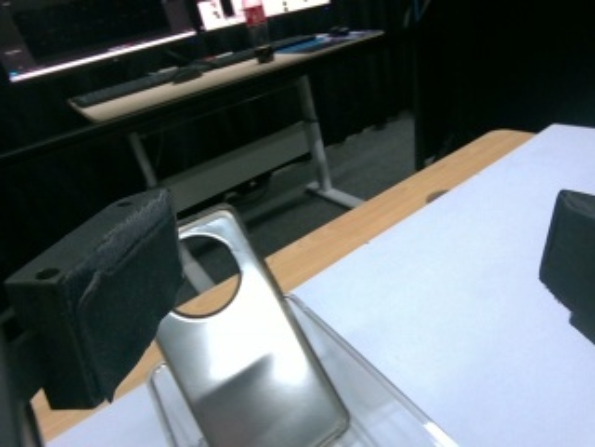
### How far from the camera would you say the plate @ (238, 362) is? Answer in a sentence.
I'd say 0.254 meters.

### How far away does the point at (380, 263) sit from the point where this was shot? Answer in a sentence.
It's about 0.400 meters away.

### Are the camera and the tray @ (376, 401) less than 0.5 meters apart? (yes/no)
yes

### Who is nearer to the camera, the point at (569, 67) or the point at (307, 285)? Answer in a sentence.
The nearer one is the point at (307, 285).

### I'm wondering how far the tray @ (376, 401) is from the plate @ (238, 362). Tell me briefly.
Best guess: 0.098 meters.

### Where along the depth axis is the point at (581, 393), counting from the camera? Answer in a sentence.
That's 0.237 meters.

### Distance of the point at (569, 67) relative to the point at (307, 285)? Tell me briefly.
Roughly 1.163 meters.

